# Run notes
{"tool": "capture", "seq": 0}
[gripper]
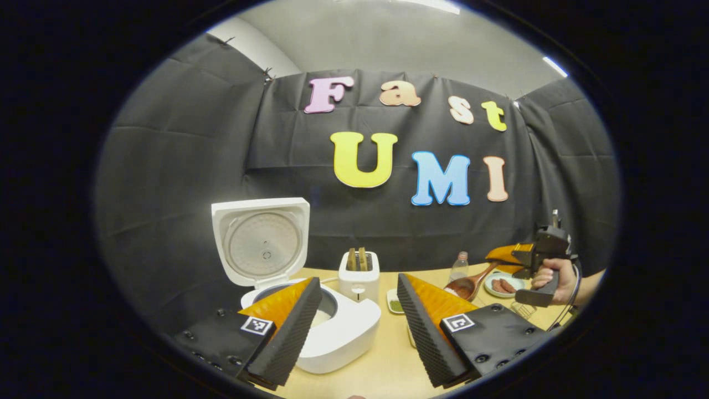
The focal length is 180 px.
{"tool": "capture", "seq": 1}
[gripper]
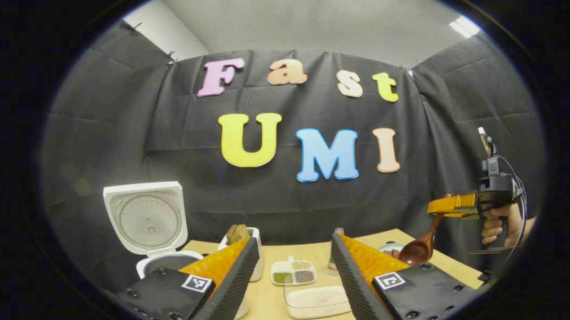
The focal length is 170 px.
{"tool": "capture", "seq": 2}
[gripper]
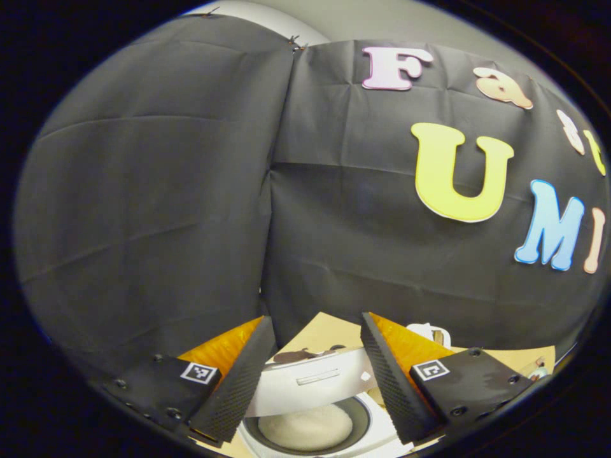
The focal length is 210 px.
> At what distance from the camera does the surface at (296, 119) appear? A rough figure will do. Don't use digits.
Seventy centimetres.
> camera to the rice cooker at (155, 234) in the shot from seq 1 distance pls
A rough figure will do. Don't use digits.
Thirty-seven centimetres.
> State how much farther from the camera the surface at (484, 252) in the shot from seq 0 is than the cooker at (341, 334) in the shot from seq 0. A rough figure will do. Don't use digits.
Sixty-two centimetres.
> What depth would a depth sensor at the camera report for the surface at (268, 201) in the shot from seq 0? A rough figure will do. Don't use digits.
Thirty-eight centimetres.
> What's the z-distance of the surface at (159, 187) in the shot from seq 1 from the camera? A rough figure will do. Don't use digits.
Thirty-seven centimetres.
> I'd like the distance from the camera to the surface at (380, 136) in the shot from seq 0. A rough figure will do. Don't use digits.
Eighty-nine centimetres.
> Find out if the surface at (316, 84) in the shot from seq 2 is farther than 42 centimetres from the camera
Yes.
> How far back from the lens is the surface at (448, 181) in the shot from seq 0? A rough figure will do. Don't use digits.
Eighty-seven centimetres.
